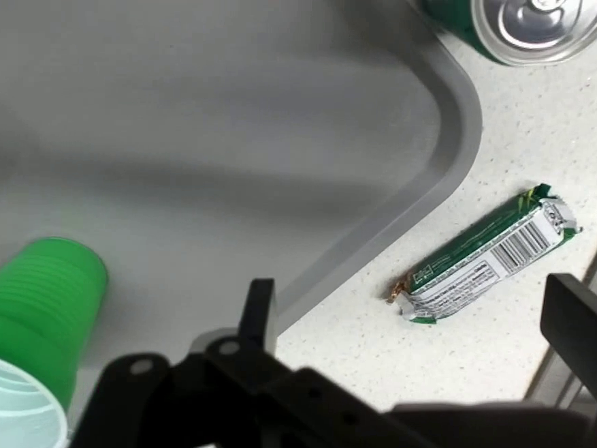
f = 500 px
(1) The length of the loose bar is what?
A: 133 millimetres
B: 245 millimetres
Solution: A
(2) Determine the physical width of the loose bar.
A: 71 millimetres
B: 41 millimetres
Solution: B
